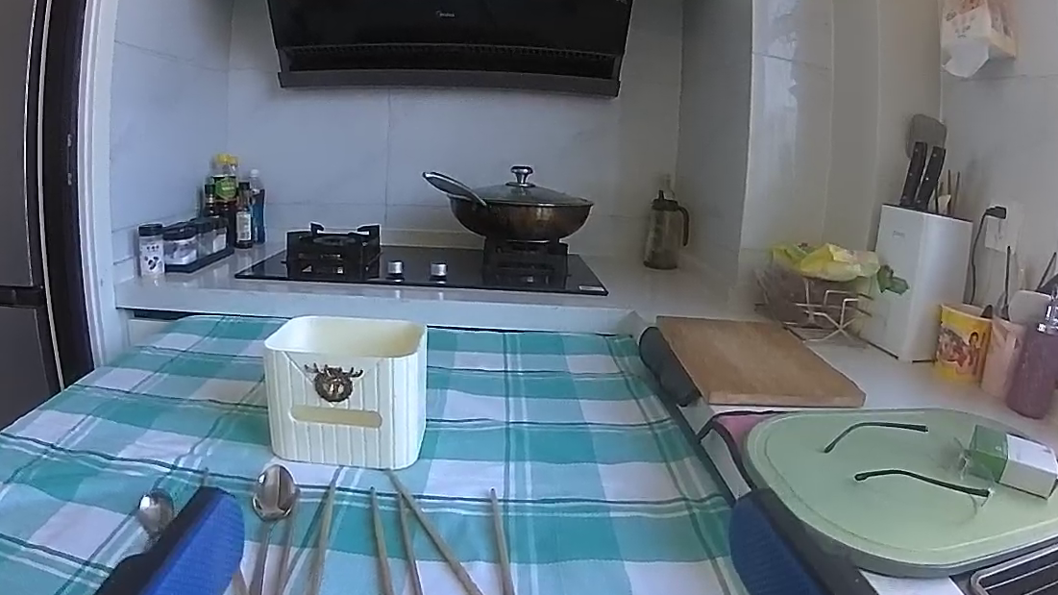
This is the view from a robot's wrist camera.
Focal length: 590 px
the cream ribbed utensil box physical width (centimetres):
16
the wooden cutting board at <736, 363> to the green board at <897, 524> dist (centimetres):
37
further back: the cream ribbed utensil box or the green board at <897, 524>:
cream ribbed utensil box
distance from camera to the wooden cutting board at <736, 363> (centimetres):
71
